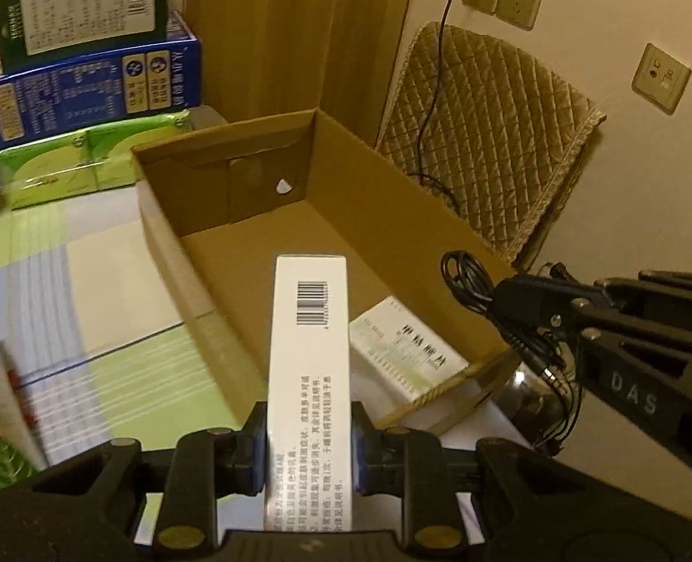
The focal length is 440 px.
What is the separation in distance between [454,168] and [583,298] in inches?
28.00

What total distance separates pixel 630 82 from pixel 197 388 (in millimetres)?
750

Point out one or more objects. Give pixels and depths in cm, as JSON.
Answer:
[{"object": "padded chair", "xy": [491, 130], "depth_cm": 74.2}, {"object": "barcode", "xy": [312, 304], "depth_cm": 15.4}, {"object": "white medicine box", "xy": [406, 351], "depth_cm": 38.3}, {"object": "checked tablecloth", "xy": [43, 260], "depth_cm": 41.4}, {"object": "open cardboard box", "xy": [170, 236], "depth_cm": 29.6}]

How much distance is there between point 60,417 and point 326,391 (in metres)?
0.296

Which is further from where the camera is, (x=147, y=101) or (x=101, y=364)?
(x=147, y=101)

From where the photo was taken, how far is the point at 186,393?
1.139ft

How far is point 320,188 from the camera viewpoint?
1.697ft

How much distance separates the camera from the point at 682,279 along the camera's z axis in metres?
0.156

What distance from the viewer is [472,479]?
88 millimetres

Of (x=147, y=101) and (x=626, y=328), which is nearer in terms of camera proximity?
(x=626, y=328)

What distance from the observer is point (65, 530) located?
0.160 feet

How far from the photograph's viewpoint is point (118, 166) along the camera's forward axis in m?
0.493

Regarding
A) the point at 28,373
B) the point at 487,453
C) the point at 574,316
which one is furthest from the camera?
the point at 28,373

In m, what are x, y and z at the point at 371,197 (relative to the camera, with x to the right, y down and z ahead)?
(0.027, -0.084, 0.444)

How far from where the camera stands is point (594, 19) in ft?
1.816

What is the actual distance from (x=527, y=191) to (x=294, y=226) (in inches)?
17.16

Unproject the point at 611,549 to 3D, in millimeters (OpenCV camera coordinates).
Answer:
(41, 39, 48)

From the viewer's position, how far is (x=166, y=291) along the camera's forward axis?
1.371 feet
